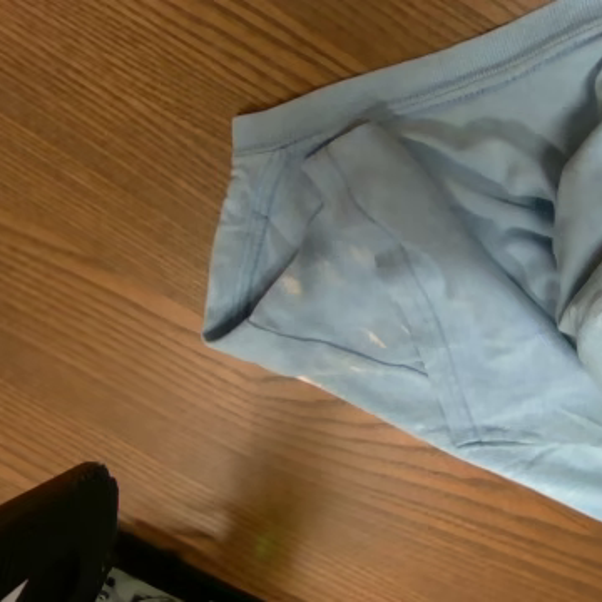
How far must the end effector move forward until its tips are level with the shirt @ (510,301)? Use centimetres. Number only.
17.2
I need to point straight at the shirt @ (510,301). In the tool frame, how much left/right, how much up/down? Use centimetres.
6.7 to the right, 4.6 down
